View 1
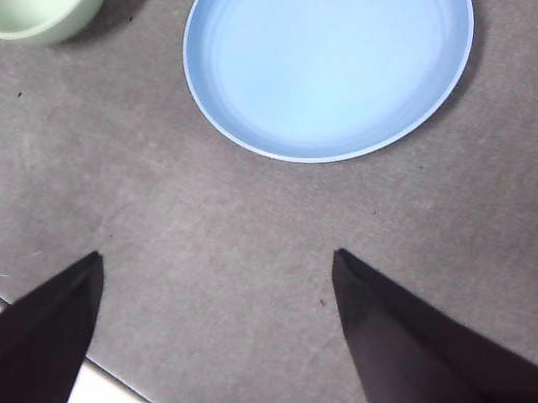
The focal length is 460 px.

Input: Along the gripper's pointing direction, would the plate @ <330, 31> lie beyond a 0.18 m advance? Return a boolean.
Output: true
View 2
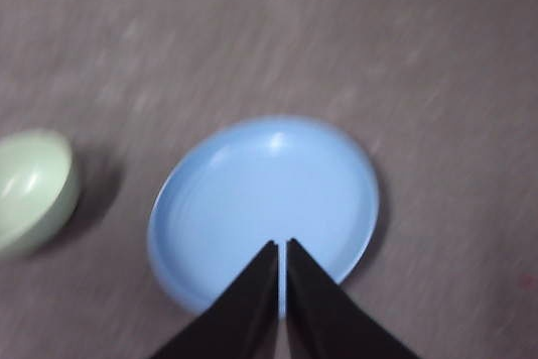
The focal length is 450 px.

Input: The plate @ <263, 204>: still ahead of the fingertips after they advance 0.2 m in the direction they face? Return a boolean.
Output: true
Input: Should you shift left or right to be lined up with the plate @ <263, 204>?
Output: left
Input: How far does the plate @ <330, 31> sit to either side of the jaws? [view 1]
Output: 0.087 m right
